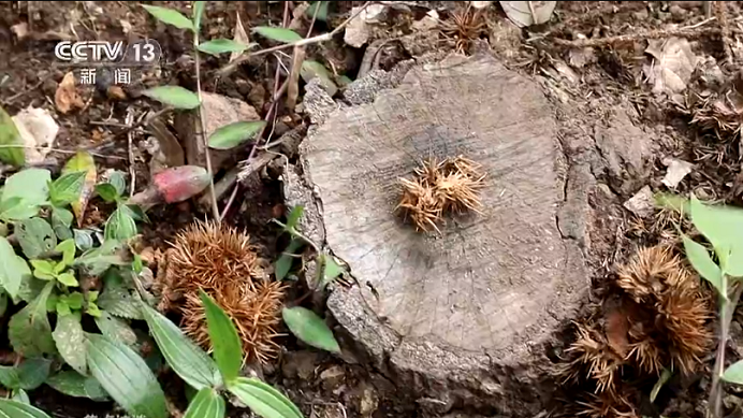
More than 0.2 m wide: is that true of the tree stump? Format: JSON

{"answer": false}

